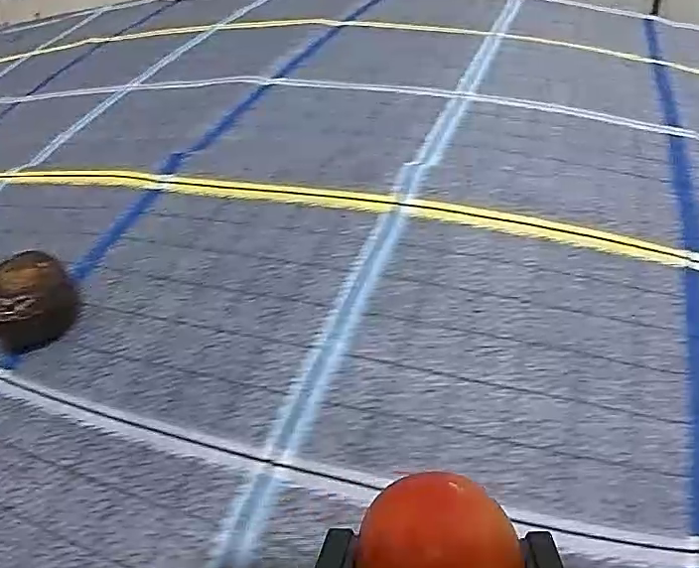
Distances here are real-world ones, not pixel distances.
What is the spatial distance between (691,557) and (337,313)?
11.7 cm

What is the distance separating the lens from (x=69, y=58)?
17.52 inches

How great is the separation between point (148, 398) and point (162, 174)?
12.7 cm

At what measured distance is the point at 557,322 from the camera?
0.168 m

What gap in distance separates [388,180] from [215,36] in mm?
257

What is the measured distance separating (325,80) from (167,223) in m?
0.136

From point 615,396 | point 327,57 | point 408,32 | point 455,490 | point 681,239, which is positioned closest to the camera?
point 455,490

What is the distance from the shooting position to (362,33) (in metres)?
0.379

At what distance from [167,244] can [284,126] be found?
0.302ft

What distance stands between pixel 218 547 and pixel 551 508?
76 mm

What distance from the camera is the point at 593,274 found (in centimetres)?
18.3

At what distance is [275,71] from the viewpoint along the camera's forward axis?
1.103ft

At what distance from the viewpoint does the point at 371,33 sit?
1.242ft

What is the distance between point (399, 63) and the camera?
0.331 m

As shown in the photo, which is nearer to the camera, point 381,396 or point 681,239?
point 381,396

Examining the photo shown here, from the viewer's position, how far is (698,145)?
24.9 cm

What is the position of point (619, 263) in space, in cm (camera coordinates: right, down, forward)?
(8.7, -0.9, 18.7)

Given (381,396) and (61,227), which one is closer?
(381,396)

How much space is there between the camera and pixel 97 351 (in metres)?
0.179

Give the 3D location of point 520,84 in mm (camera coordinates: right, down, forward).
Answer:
(85, -106, 299)

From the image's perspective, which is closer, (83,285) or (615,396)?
(615,396)

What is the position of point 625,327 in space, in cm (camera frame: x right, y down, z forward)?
(8.0, 1.1, 16.5)

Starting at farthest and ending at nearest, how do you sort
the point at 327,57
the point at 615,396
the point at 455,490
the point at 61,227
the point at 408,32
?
1. the point at 408,32
2. the point at 327,57
3. the point at 61,227
4. the point at 615,396
5. the point at 455,490
